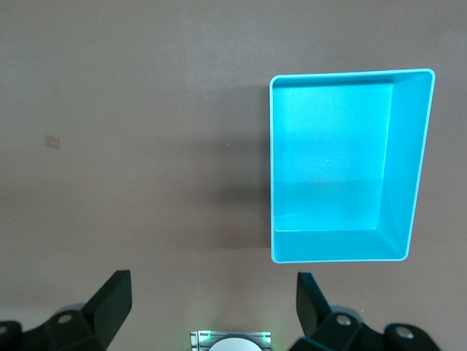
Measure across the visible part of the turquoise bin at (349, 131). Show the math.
Physical size ≈ 25.3 cm
Opposite edges: (271, 166), (421, 165)
Apparent size = √((421 − 271)² + (166 − 165)²) = 150 px
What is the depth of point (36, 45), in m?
0.52
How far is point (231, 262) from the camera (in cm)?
62.8
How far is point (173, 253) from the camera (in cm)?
62.7
